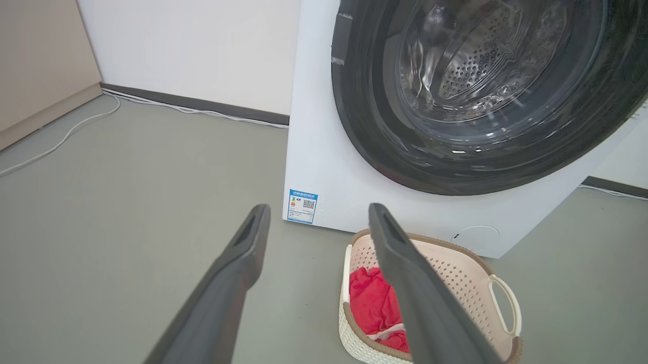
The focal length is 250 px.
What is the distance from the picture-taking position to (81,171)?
2.514 feet

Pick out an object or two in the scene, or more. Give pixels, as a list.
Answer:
- beige panel (40,65)

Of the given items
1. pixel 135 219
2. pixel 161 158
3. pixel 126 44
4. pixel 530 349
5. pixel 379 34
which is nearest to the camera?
pixel 379 34

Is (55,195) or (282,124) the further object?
(282,124)

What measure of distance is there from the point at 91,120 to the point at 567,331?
172.4 centimetres

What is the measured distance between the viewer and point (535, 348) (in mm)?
561

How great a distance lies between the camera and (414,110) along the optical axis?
48.1cm

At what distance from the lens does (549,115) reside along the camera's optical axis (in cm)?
42.8

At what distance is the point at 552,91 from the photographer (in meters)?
0.421

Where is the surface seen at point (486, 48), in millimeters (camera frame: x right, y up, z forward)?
(279, 251, 414)

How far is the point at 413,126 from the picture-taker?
18.96 inches

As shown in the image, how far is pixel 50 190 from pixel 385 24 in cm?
97.3

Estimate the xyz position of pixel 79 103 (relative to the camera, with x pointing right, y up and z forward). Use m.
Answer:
(-1.085, 0.409, 1.066)

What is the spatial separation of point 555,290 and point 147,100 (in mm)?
1730

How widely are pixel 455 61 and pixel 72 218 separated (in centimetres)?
97.1

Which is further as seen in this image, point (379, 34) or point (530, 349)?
point (530, 349)

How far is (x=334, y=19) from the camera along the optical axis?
0.374m

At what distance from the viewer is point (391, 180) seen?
1.731ft
